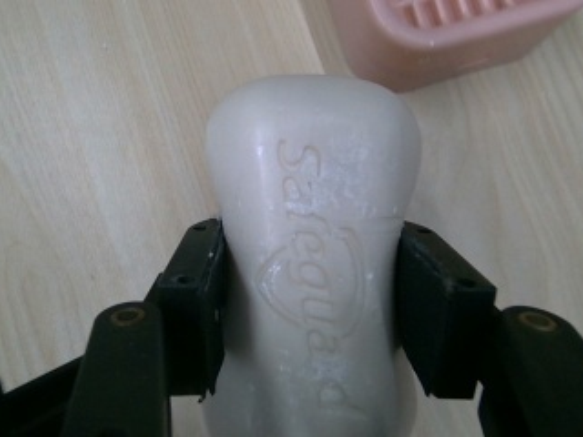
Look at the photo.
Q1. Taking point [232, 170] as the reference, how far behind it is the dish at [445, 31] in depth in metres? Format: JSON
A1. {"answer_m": 0.059}

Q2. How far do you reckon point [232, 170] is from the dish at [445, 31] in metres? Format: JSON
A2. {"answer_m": 0.100}

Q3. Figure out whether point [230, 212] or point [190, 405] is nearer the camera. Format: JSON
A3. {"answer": "point [230, 212]"}

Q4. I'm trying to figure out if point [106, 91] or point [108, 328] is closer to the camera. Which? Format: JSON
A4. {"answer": "point [108, 328]"}

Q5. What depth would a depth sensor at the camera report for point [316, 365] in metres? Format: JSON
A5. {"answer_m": 0.068}

